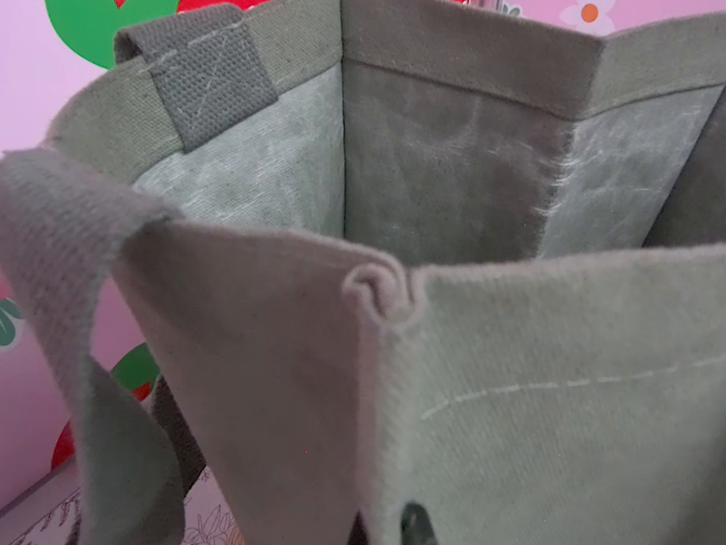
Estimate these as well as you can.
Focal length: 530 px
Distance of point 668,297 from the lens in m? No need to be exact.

0.08

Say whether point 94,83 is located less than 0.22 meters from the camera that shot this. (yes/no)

yes

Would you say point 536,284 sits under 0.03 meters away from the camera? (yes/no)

no

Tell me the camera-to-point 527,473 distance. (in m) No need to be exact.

0.10

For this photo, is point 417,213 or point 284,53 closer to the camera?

point 284,53

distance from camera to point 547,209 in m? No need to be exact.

0.20

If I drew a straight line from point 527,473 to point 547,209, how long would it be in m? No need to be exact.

0.12

